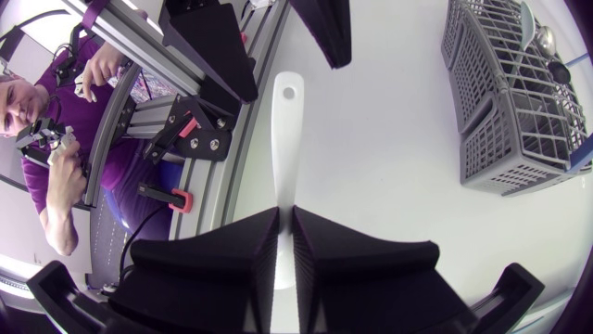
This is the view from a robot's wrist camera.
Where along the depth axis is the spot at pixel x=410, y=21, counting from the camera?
10.1 inches
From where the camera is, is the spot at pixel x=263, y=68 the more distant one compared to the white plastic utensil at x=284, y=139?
yes
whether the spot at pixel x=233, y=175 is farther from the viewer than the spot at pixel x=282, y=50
no
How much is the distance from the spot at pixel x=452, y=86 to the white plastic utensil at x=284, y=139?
9.8 inches
